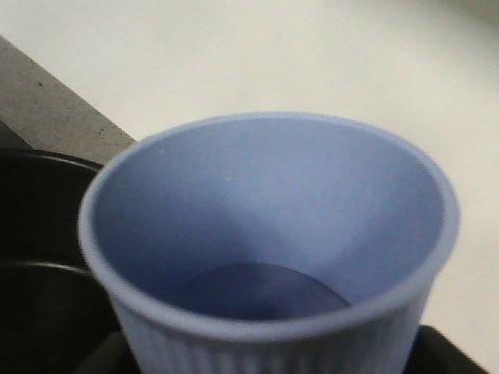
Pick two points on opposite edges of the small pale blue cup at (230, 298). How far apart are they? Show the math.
Actual size ≈ 6.3 cm
Endpoints: (110, 298), (425, 298)
Apparent size = 425 - 110 = 315 px
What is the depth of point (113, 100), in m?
0.535
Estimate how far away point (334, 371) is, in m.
0.090
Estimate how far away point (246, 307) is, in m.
0.165
